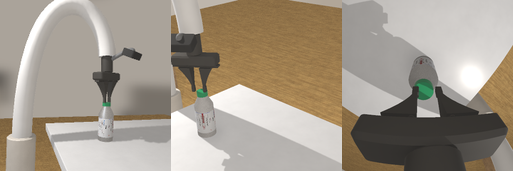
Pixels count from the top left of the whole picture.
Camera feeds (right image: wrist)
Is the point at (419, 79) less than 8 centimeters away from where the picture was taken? no
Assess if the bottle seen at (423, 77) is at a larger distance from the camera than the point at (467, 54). no
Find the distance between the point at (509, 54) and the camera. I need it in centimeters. 110.9 centimeters
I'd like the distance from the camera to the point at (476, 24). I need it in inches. 9.9 inches
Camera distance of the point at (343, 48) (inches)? 10.3 inches
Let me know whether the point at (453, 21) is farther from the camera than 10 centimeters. yes
